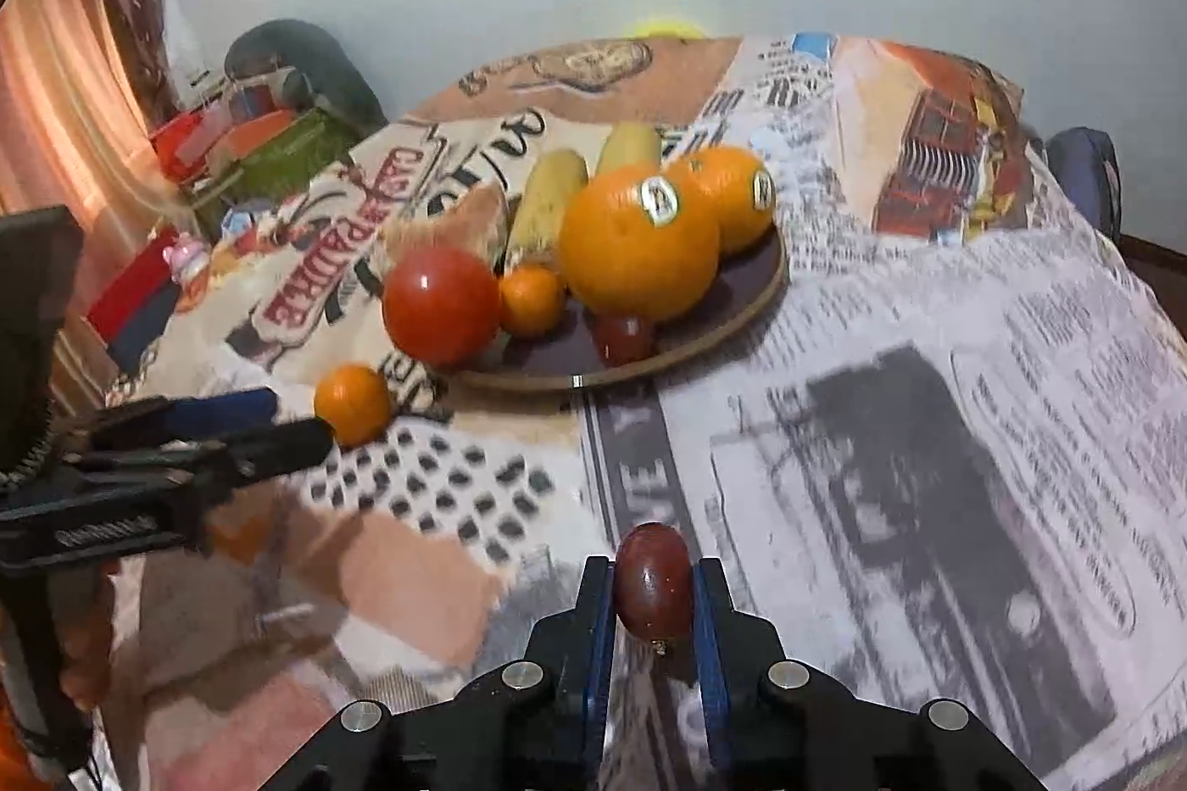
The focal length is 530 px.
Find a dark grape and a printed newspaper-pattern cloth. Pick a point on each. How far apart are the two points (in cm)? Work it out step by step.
Dark grape: at (625, 336), depth ≈ 19.5 cm
Printed newspaper-pattern cloth: at (958, 395), depth ≈ 18.1 cm
Gap across the image ≈ 13.3 cm
Depth gap = 19.5 - 18.1 = 1.4 cm
Distance = √(gap across the image² + depth gap²) = √(13.3² + 1.4²) = 13.4 cm
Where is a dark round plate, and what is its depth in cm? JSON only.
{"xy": [747, 303], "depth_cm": 20.9}
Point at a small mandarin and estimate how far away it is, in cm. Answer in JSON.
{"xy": [531, 301], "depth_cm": 21.2}
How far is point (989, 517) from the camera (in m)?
0.151
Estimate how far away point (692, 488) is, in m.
0.178
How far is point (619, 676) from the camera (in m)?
0.141
